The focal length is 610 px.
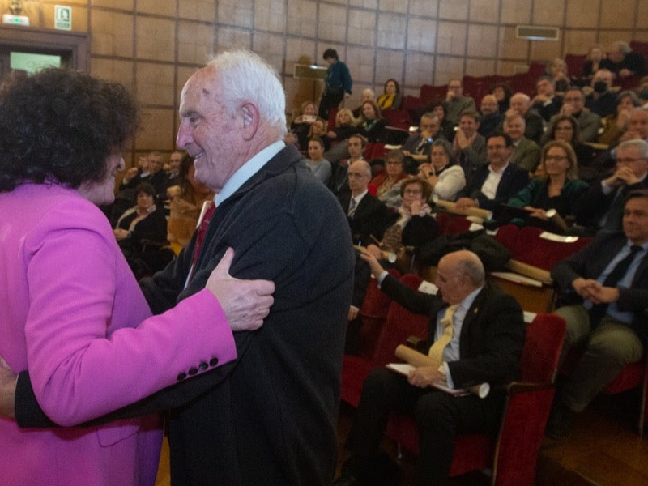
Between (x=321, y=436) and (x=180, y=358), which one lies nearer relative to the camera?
(x=180, y=358)

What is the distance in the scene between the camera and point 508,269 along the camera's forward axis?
12.0 feet

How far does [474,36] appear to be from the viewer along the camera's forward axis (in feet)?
34.3

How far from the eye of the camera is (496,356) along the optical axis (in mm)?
2521

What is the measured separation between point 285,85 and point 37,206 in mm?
8325

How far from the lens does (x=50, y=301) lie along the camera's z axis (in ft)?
2.67

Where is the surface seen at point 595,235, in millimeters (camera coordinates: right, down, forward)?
(1446, -48, 3534)

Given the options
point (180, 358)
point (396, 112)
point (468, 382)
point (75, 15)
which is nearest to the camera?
point (180, 358)

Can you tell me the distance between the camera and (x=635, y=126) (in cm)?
454

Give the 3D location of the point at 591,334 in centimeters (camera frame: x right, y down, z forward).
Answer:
(120, 41, 299)

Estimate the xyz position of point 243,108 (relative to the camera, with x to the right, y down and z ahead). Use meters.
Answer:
(-0.14, -0.23, 1.04)

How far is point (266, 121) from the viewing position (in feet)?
3.50

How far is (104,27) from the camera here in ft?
23.1

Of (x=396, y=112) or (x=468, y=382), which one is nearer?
(x=468, y=382)

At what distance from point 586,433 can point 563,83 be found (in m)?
5.87

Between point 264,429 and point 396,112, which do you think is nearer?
point 264,429

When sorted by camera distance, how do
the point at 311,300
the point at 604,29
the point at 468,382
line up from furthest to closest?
the point at 604,29 > the point at 468,382 > the point at 311,300

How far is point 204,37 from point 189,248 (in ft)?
23.8

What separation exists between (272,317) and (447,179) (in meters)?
4.19

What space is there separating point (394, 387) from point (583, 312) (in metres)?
1.06

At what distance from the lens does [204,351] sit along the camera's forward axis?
0.83 metres

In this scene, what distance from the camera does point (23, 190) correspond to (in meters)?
0.94

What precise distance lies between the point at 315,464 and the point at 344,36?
29.5ft
